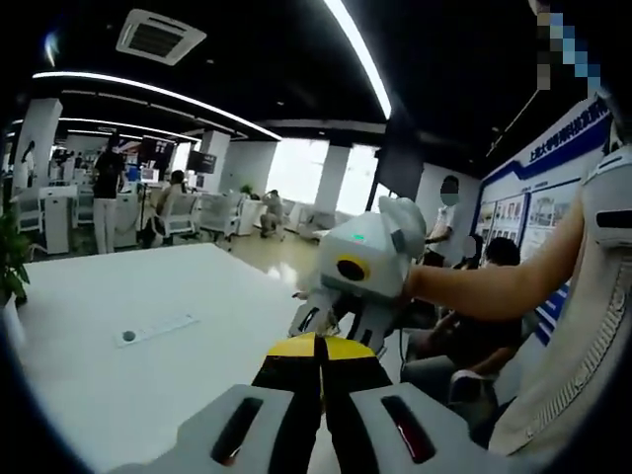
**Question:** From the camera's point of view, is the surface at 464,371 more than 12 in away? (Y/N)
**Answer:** Y

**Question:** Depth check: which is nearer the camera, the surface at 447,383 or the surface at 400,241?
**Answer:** The surface at 400,241

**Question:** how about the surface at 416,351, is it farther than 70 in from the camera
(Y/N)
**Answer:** N

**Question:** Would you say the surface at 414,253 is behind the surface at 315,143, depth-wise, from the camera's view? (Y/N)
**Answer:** N

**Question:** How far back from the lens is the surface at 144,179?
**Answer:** Approximately 88.3 in

